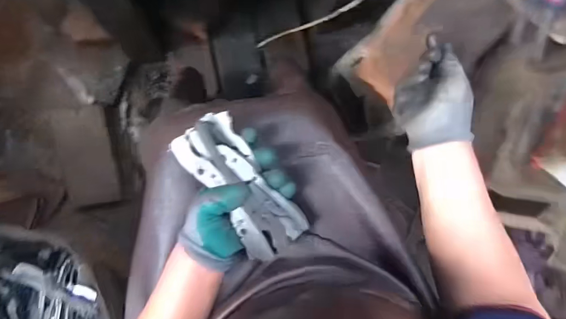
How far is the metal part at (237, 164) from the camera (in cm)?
38.4
